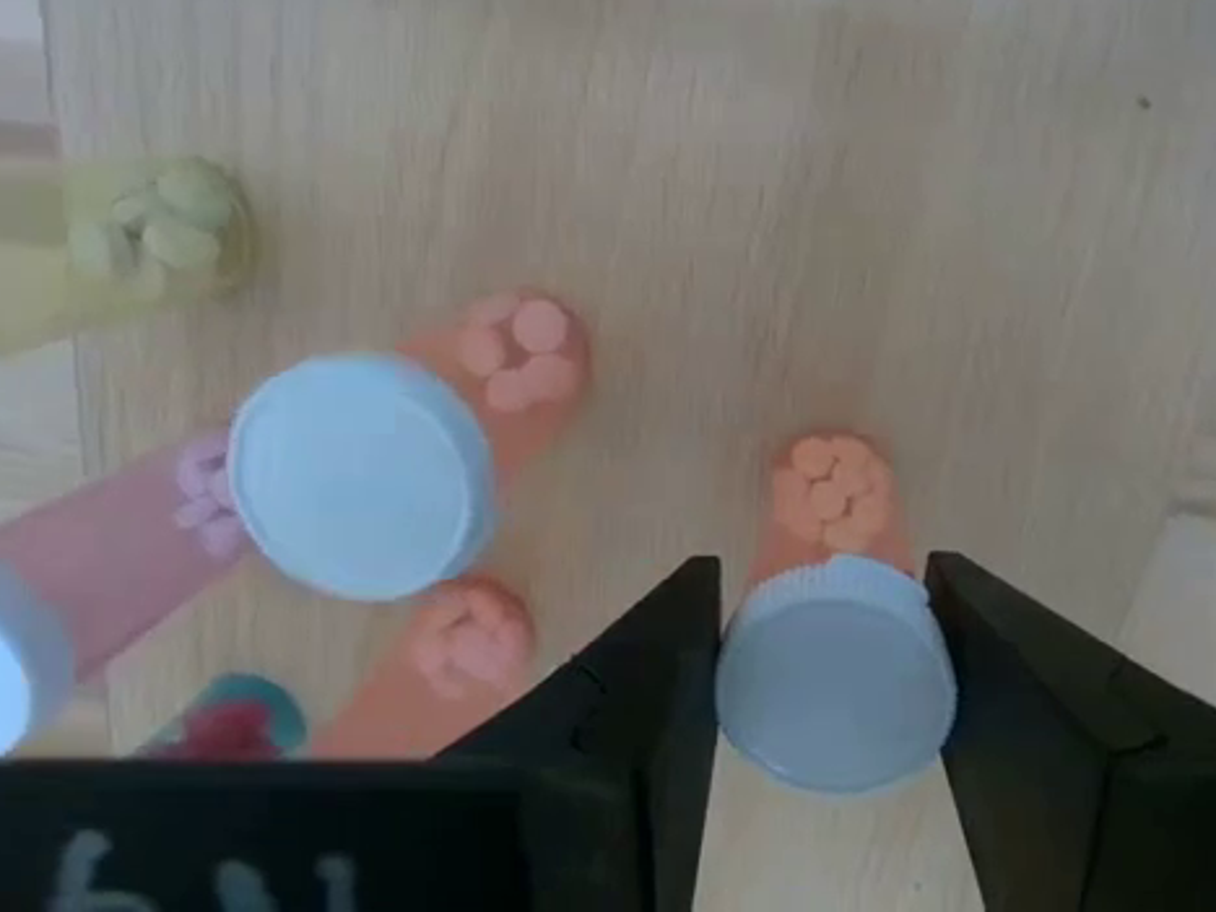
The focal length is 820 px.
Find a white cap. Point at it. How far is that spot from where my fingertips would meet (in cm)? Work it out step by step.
Where the fingertips would meet: pixel (803, 588), depth ≈ 10.9 cm
White cap: pixel (359, 448), depth ≈ 8.5 cm
Forward = object depth - fingertip depth = 8.5 - 10.9 = -2.4 cm
Right of the fingertips ≈ -4.8 cm
Down from the fingertips ≈ -1.9 cm
Distance = √(forward² + right² + down²) = √((-2.4)² + (-4.8)² + (-1.9)²) = 5.7 cm
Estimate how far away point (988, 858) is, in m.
0.079
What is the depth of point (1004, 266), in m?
0.137
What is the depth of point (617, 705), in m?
0.065
